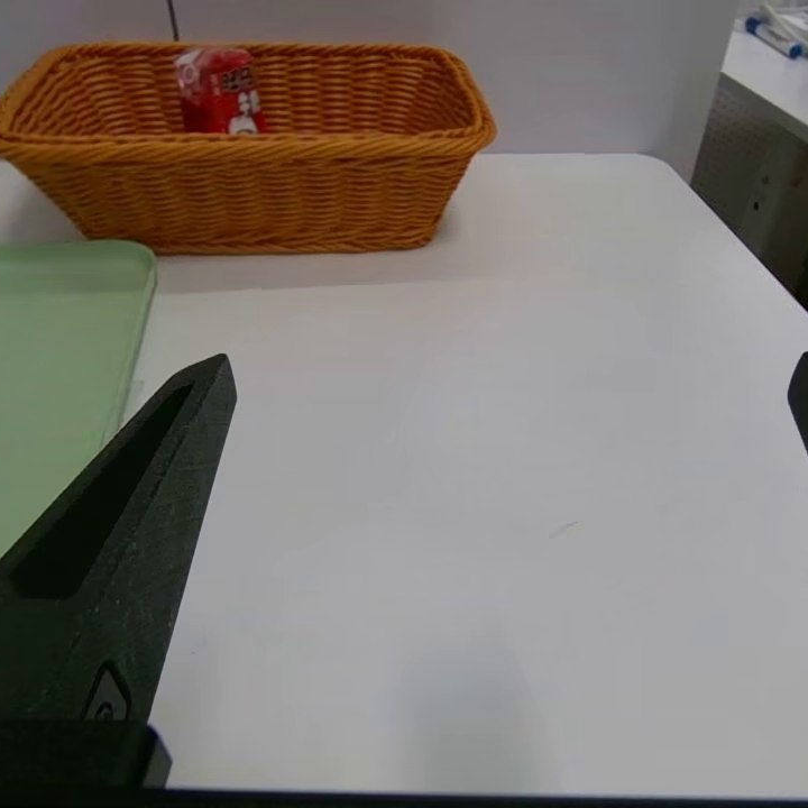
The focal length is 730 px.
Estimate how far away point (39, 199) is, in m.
0.521
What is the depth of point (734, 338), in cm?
43.1
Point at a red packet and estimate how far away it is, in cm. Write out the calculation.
Location: (213, 69)
Edge pixels: (180, 98), (254, 86)
Apparent size = sqrt((254 - 180)^2 + (98 - 86)^2) = 75 px
Physical size ≈ 4.9 cm
Distance = focal length * physical size / apparent size = 730 * 4.9 / 75 = 47.7 cm
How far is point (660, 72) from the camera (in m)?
0.602
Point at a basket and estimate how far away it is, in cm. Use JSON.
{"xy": [333, 183], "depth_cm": 43.2}
